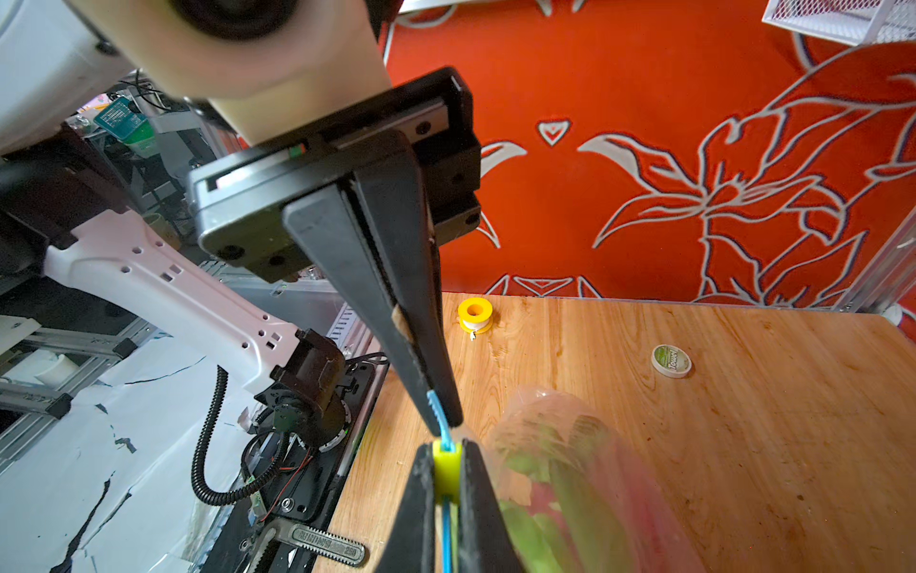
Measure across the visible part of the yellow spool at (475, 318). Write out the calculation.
Actual size: about 6.0 cm
Endpoints: (475, 297), (475, 334)
Apparent size = 334 - 297 = 37 px
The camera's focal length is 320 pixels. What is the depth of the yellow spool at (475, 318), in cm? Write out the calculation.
Distance = focal length * actual size / apparent size = 320 * 6.0 / 37 = 51.9 cm
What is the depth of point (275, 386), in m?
0.33
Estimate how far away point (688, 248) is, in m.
0.52
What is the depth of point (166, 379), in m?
0.55
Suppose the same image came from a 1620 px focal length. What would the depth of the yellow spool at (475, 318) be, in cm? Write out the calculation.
Distance = focal length * actual size / apparent size = 1620 * 6.0 / 37 = 262.7 cm
